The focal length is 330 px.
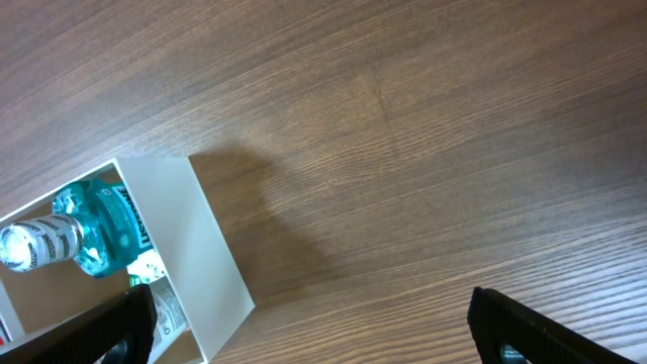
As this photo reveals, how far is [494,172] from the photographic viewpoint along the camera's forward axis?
31.0 cm

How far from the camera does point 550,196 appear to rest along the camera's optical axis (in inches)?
11.91

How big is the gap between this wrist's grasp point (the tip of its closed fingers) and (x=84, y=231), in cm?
21.6

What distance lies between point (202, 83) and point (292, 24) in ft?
0.379

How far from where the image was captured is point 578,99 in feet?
0.959

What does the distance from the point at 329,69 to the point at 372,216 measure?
0.511 feet

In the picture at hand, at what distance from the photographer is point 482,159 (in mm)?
311

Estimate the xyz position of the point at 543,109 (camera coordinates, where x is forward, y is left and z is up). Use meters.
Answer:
(0.298, -0.204, 0.065)

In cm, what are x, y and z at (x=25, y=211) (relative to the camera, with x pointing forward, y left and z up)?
(29.3, 26.6, -2.8)

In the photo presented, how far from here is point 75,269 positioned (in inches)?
14.90

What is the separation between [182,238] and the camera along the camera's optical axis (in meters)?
0.300

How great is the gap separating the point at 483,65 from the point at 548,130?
0.277ft

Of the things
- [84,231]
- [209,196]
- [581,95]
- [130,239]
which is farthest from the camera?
[209,196]

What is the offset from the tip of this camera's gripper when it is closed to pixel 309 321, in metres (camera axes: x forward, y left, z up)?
(0.260, 0.011, -0.117)

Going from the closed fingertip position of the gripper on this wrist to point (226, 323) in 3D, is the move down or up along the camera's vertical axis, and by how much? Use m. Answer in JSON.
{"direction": "down", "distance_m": 0.100}

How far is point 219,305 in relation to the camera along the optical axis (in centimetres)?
31.0

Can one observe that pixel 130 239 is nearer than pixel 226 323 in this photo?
Yes

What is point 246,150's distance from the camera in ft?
1.159

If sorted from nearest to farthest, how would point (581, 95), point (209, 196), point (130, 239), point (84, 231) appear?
point (84, 231) → point (130, 239) → point (581, 95) → point (209, 196)

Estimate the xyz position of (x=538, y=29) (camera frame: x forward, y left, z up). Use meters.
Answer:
(0.294, -0.197, 0.137)

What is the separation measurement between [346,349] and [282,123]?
0.819 ft

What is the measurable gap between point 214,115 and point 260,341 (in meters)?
0.256

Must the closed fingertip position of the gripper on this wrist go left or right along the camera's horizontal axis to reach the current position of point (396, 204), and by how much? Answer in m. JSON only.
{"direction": "right", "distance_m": 0.076}

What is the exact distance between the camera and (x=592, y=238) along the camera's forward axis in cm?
29.9

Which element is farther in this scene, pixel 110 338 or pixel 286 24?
pixel 286 24

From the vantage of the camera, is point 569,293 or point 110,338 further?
point 569,293

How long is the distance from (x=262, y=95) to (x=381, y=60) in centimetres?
12.7
